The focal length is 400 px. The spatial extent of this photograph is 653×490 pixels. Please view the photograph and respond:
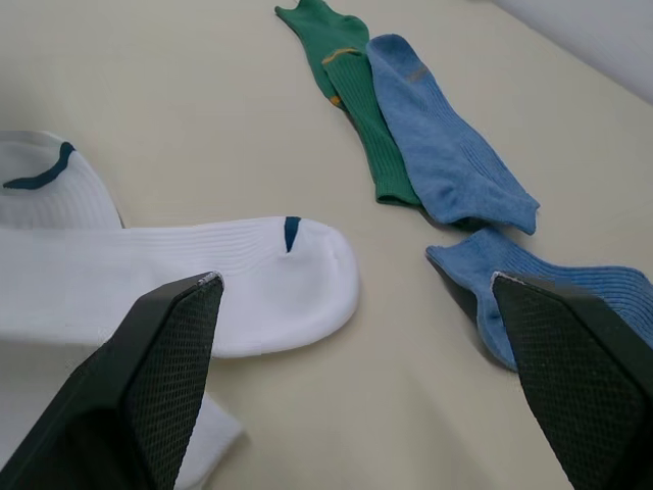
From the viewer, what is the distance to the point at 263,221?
9.26 inches

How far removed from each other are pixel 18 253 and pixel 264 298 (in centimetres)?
11.4

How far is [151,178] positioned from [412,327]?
17.3 cm

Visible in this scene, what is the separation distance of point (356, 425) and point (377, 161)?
0.188 m

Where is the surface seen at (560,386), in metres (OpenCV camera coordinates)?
(0.044, 0.027, 0.074)

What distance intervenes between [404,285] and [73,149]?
8.25 inches

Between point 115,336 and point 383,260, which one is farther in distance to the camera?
point 383,260

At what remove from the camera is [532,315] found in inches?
3.30

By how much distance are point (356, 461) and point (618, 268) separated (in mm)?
215

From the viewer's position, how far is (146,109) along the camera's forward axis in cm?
27.8

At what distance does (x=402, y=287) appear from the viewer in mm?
230

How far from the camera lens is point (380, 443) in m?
0.170

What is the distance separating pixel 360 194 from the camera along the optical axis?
0.274m

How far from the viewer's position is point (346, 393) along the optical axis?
181 millimetres

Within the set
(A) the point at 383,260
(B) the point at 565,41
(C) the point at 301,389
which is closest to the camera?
(C) the point at 301,389

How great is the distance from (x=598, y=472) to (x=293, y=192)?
217 millimetres

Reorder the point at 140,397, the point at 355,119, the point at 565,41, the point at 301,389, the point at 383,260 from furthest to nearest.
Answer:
the point at 565,41, the point at 355,119, the point at 383,260, the point at 301,389, the point at 140,397

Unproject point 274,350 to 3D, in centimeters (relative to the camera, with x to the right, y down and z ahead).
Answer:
(-2.4, 5.0, 18.4)

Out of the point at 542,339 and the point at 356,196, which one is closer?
the point at 542,339

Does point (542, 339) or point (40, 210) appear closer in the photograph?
point (542, 339)

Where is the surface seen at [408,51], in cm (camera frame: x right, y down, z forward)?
(7.9, -18.4, 38.2)

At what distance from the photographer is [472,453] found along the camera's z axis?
0.577 feet

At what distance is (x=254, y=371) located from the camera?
176 mm
